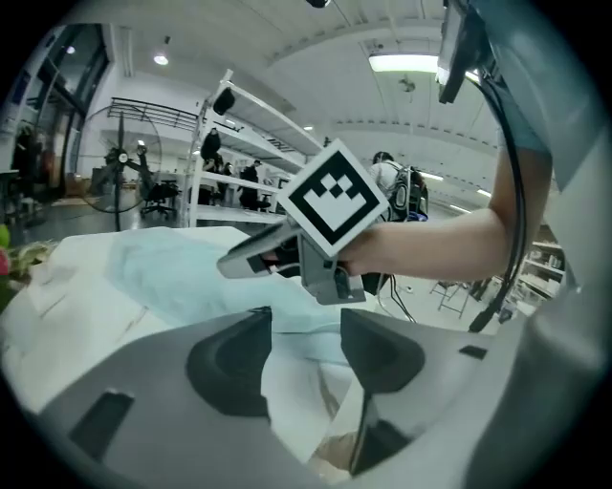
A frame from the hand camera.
distance camera pixel (415, 144)
Answer in cm. Leave out the unit.
238.8
Work out how far pixel (392, 132) is from the camera's viewpoint. Answer in cm. Leave out the unit.
210.5
What's the distance to pixel (380, 140) from the camera position, in cm? Leave out the unit.
281.7
Measure how far pixel (380, 140) and pixel (415, 144) are from each other. Answer in cm. Leave out the unit.
82.5
Checking: how far is pixel (293, 202) from my camera right now, in cm? Leave out the unit.
10.5
